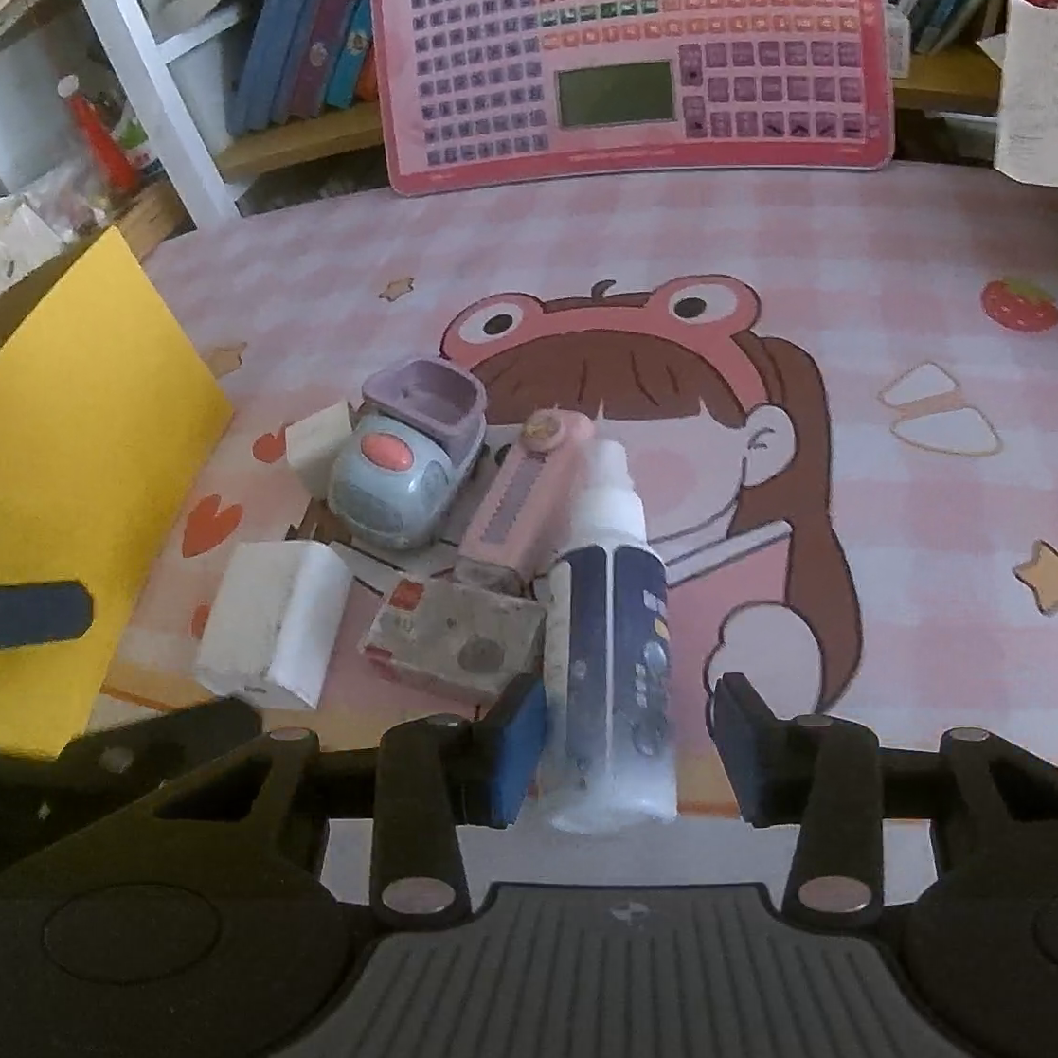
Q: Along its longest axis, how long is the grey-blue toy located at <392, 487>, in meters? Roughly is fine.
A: 0.07
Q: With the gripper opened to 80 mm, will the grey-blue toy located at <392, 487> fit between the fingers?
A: Yes.
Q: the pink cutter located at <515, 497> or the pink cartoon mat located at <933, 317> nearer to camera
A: pink cutter
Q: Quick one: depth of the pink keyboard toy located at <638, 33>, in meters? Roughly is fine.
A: 0.33
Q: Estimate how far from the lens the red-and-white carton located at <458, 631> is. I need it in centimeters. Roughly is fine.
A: 20
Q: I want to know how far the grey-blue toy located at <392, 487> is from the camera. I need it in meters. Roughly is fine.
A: 0.21
